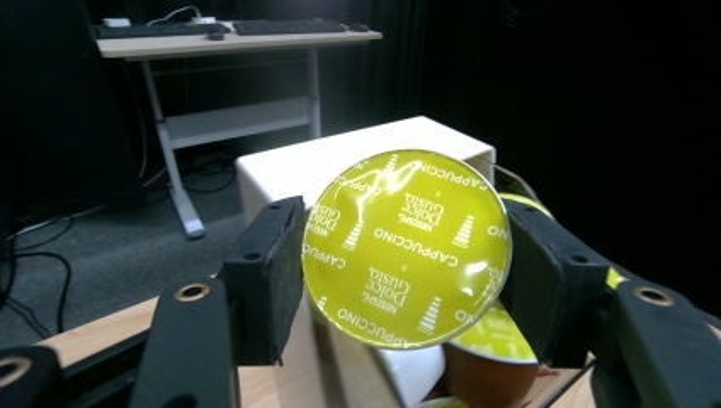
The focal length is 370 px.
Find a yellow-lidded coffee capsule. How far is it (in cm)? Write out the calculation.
Location: (407, 240)
Endpoints: (303, 249), (510, 249)
Apparent size = 510 − 303 = 207 px
True size ≈ 5.1 cm
Distance from the camera = focal length × true size / apparent size = 370 × 5.1 / 207 = 9.1 cm
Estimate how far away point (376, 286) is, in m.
0.09
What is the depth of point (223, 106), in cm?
181.3
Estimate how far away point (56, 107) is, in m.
1.28
